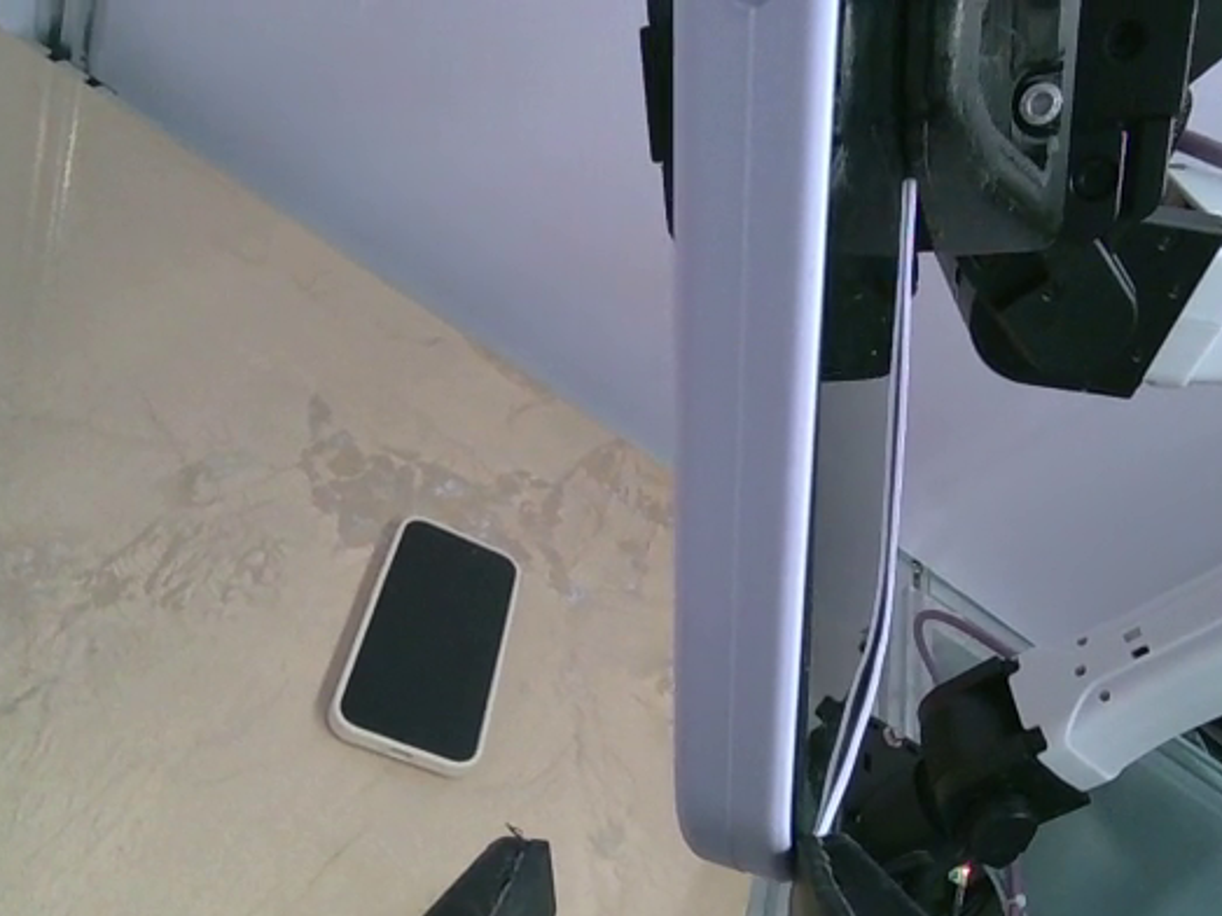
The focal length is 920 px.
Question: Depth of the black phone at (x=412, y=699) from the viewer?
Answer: 18 inches

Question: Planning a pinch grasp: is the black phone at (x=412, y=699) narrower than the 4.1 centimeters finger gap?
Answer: no

